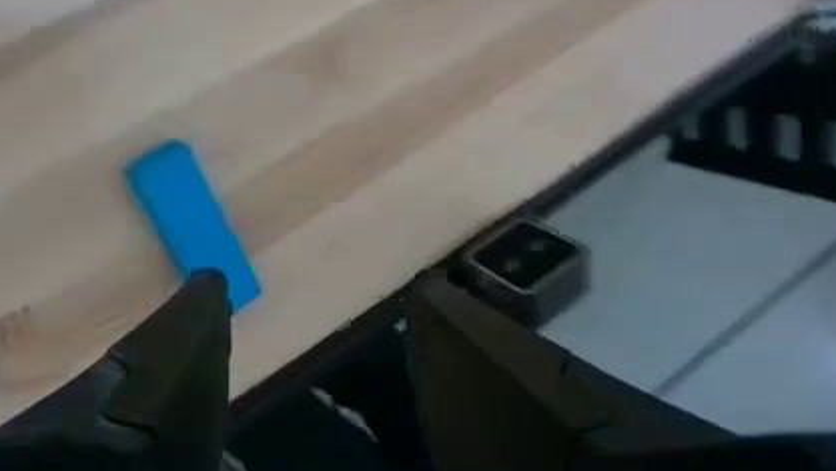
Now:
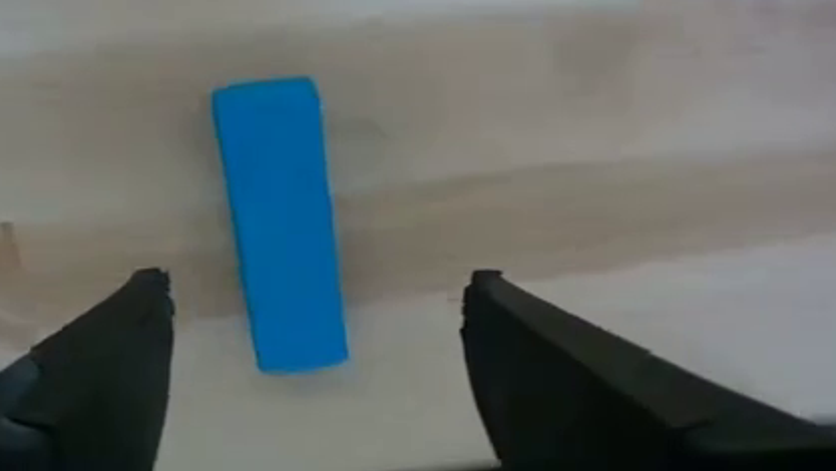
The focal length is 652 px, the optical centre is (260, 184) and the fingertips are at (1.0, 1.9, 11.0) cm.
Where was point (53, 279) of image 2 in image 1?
[64, 332]
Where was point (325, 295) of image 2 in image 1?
[236, 259]
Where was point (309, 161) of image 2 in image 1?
[199, 187]
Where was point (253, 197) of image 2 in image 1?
[175, 222]
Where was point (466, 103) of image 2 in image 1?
[269, 114]
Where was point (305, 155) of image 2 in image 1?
[196, 184]
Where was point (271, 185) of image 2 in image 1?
[183, 210]
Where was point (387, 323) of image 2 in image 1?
[275, 259]
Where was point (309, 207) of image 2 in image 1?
[209, 211]
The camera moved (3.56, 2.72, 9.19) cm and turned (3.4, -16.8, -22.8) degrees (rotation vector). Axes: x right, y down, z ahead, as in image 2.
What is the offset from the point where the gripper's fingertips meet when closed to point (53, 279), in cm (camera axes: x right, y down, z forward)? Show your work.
Same point in image 1: (64, 332)
Lens distortion: small
Corrected for the turn = (64, 332) rotated by (-3.4, 16.8, 22.8) degrees = (208, 316)
Parallax in x = 208 - 53 = 155 px
Pixels from centre = 208 - 260 = -52 px
Depth = (focal length * move right - pixels from centre * move ahead) / parallax = (652 * 3.56 - (-52) * 9.19) / 155 = (2321.12 - (-477.88)) / 155 = 2799 / 155 = 18.1 cm
Right of the camera = (x - centre x) * depth / focal length = (53 - 260) * 18.1 / 652 = -5.7 cm
Down from the camera = (y - centre y) * depth / focal length = (279 - 184) * 18.1 / 652 = 2.6 cm
From the fingertips = (right, down, depth) - fingertips = (-5.7, 2.6, 18.1) - (1.0, 1.9, 11.0) = (-6.7, 0.7, 7.1) cm
If I closed now, would that point be between the fingertips? no
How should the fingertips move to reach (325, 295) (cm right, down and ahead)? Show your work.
Same point in image 1: (236, 259)
Lens distortion: small
Corrected for the turn = (236, 259) rotated by (-3.4, 16.8, 22.8) degrees = (390, 323)
Parallax in x = 390 - 325 = 65 px
Pixels from centre = 390 - 260 = 130 px
Depth = (focal length * move right - pixels from centre * move ahead) / parallax = (652 * 3.56 - 130 * 9.19) / 65 = (2321.12 - 1194.7) / 65 = 1126.42 / 65 = 17.3 cm
Right of the camera = (x - centre x) * depth / focal length = (325 - 260) * 17.3 / 652 = 1.7 cm
Down from the camera = (y - centre y) * depth / focal length = (295 - 184) * 17.3 / 652 = 2.9 cm
From the fingertips = (right, down, depth) - fingertips = (1.7, 2.9, 17.3) - (1.0, 1.9, 11.0) = (0.7, 1.0, 6.3) cm
If I closed now, would that point be between the fingertips? no
